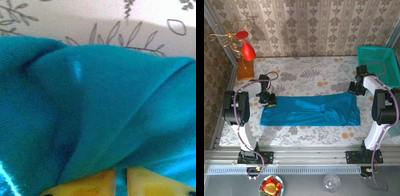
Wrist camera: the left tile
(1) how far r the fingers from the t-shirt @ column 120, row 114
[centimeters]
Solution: 4.3
